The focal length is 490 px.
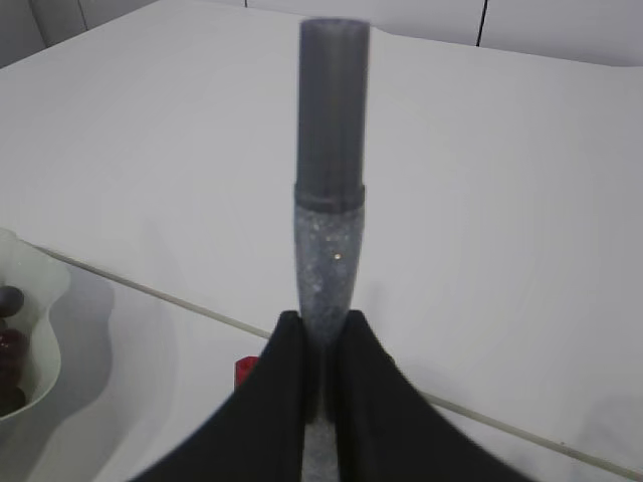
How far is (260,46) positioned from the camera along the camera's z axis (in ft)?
2.324

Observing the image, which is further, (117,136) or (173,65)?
(173,65)

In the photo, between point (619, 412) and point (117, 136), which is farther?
point (117, 136)

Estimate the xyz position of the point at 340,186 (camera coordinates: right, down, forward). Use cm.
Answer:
(0.3, -0.7, 9.3)

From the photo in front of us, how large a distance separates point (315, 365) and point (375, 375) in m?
0.024

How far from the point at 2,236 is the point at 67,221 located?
9.4 cm

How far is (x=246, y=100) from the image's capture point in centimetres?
58.5

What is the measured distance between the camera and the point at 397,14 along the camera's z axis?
0.735 meters

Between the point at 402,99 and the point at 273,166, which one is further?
the point at 402,99

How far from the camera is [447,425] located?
7.3cm

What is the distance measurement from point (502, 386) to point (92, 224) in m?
0.340

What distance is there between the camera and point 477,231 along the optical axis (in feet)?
1.330

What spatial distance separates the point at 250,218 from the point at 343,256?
0.330m

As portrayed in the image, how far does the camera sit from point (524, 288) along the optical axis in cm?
35.9

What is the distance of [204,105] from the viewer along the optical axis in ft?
1.897

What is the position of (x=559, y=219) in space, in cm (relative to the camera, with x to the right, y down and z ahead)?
(19.7, -0.2, 41.6)

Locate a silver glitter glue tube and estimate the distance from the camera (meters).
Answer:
(331,215), 0.095 meters

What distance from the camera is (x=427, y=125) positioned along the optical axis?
536 mm
